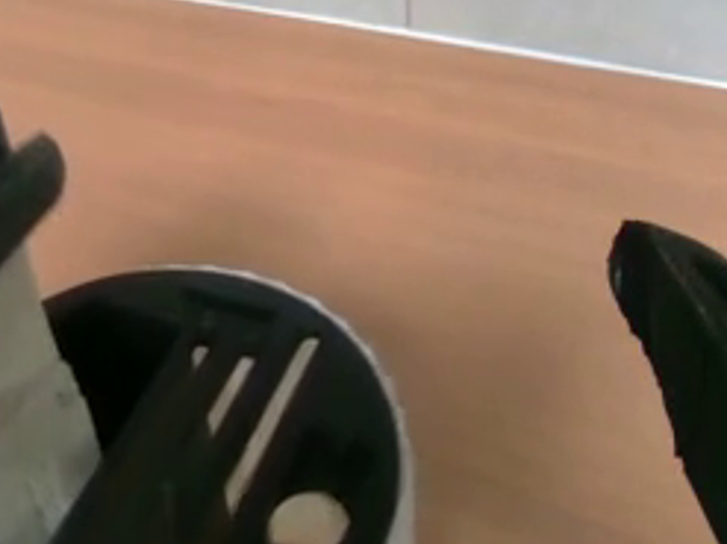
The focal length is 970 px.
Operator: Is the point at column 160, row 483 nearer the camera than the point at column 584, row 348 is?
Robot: yes
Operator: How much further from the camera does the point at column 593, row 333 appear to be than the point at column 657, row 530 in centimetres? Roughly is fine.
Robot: approximately 8 cm
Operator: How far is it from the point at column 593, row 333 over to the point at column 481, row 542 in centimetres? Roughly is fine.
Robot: approximately 14 cm
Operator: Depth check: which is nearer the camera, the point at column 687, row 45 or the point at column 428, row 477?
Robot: the point at column 428, row 477
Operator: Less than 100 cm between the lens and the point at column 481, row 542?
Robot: yes
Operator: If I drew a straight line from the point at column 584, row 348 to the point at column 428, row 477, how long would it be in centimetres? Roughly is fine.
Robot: approximately 12 cm
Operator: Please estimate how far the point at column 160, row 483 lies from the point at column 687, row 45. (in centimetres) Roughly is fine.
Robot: approximately 50 cm
